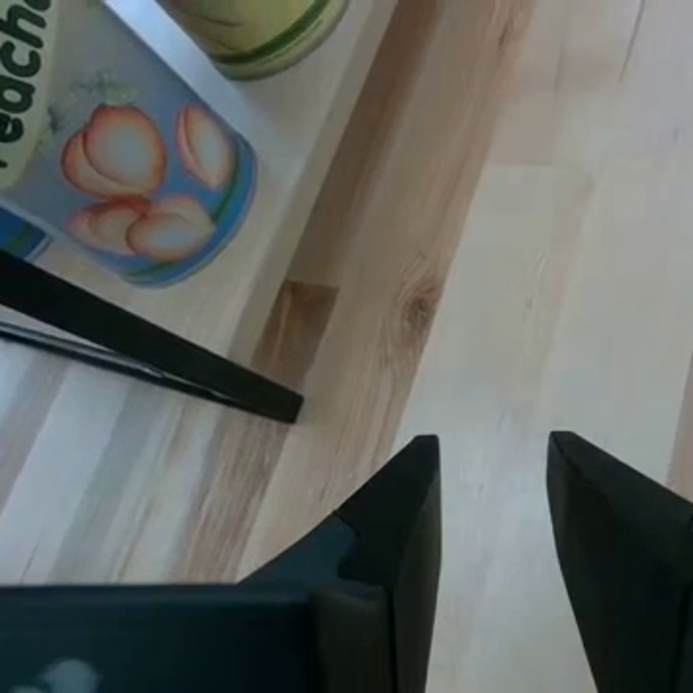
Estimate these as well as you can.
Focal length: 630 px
What is the distance that the fingertips are from the peach can at (x=16, y=87)?

14.1 cm in a straight line.

